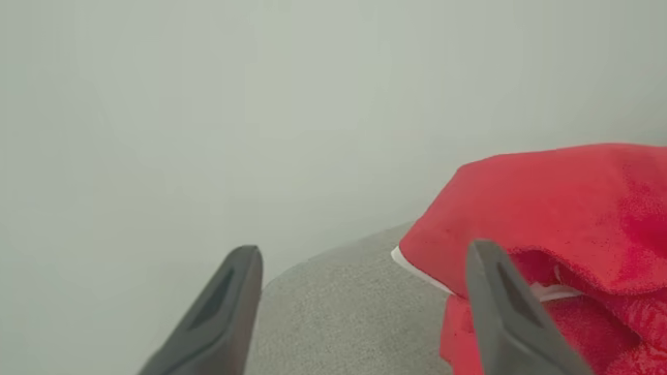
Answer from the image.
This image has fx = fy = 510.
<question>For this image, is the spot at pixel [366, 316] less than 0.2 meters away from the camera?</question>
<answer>no</answer>
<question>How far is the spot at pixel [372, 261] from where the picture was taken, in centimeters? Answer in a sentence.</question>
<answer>The z-distance from the camera to the spot at pixel [372, 261] is 39.1 centimeters.</answer>
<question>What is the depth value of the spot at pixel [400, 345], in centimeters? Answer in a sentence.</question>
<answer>The camera sees the spot at pixel [400, 345] at a depth of 30.9 centimeters.</answer>
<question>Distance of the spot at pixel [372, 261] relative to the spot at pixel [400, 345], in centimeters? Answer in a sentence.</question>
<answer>The straight-line distance between the spot at pixel [400, 345] and the spot at pixel [372, 261] is 9.3 centimeters.</answer>
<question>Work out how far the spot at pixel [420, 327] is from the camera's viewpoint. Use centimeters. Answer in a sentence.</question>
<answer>The spot at pixel [420, 327] has a depth from the camera of 31.5 centimeters.</answer>
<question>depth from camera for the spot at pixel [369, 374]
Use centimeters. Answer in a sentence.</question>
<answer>The estimated depth of the spot at pixel [369, 374] from the camera is 29.7 centimeters.</answer>
